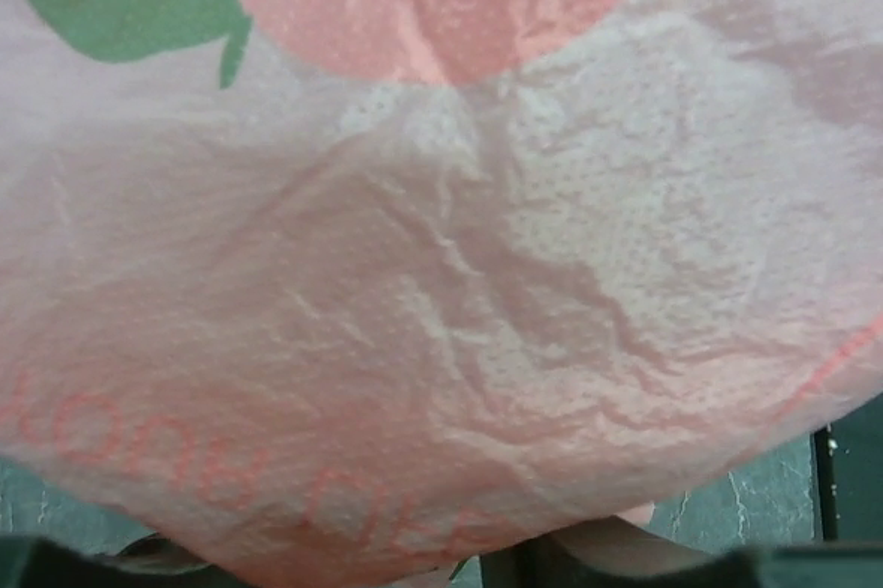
[request] From the tips of the fingers, how far is it to the bag at (404, 299) in cm?
[reply] about 9.0 cm
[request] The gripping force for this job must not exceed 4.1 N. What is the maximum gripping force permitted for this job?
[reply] 4.1 N
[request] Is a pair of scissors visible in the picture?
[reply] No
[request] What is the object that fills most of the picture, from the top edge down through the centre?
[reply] A plastic bag
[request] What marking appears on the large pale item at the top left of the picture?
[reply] A green leaf shape
